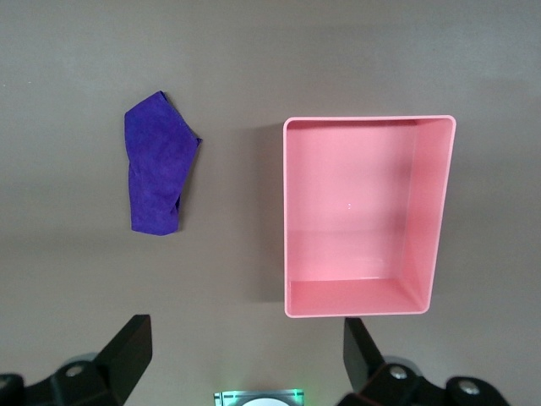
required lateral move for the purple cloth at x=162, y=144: Left.
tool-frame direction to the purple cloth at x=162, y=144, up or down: Up.
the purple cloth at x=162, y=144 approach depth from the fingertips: 39 cm.
